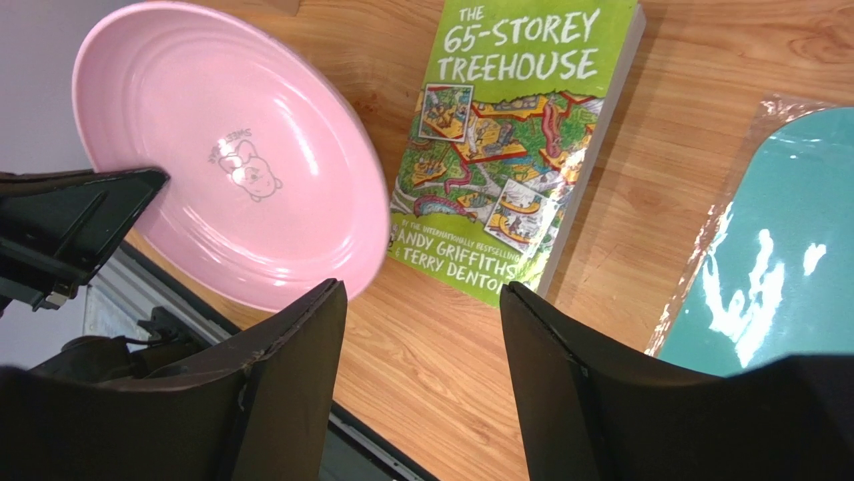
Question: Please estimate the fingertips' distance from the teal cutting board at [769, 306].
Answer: The gap is 20.7 cm.

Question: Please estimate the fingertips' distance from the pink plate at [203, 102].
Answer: The gap is 19.1 cm.

